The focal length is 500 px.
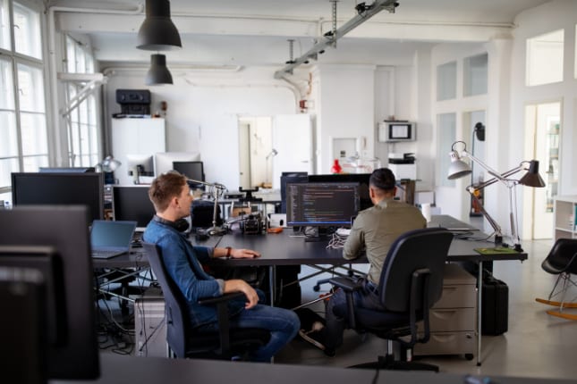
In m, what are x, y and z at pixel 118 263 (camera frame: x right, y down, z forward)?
(-1.05, 0.44, 3.08)

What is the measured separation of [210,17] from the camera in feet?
21.8

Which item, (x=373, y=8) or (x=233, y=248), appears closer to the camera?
(x=233, y=248)

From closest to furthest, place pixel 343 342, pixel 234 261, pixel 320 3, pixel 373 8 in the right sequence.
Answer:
1. pixel 234 261
2. pixel 343 342
3. pixel 373 8
4. pixel 320 3

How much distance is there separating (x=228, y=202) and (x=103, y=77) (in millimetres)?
2425

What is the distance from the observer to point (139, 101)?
9.20m

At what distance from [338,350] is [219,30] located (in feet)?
15.4

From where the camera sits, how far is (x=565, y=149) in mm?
6391

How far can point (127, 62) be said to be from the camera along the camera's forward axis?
9484mm

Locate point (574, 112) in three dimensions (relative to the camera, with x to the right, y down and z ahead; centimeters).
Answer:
(357, -100, 624)

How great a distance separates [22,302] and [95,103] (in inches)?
352

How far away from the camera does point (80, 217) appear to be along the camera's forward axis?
3.17ft

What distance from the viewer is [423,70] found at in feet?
30.8

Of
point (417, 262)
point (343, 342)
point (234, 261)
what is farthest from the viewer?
point (343, 342)

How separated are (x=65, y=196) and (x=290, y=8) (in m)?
4.33

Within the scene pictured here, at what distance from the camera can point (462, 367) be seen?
3240mm

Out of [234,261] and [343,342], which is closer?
[234,261]

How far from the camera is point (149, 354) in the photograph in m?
3.12

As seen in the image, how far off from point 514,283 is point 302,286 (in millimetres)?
2154

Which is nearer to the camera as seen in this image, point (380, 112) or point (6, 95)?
point (6, 95)

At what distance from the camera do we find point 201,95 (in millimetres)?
10070

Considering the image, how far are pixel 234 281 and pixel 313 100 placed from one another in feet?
25.5

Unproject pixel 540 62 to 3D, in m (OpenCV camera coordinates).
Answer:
(3.58, -1.84, 7.10)
